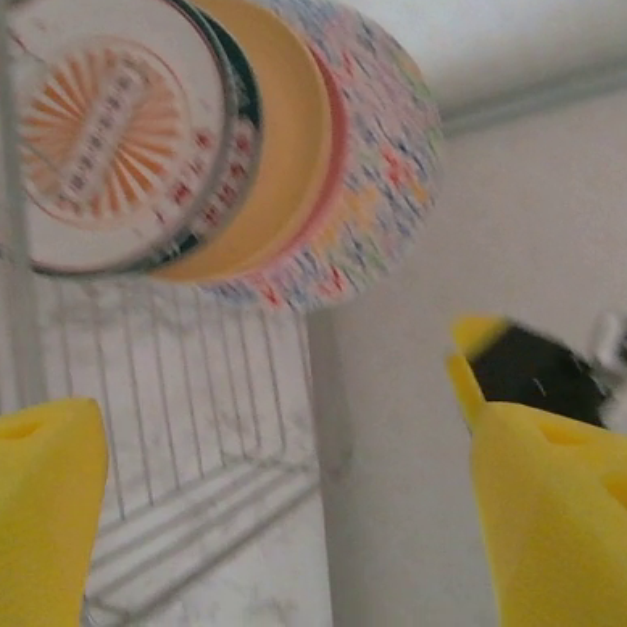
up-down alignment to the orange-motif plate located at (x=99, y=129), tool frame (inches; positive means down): 2.1
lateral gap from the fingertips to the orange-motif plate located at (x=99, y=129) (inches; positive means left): 4.5
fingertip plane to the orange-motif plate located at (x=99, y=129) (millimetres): 282
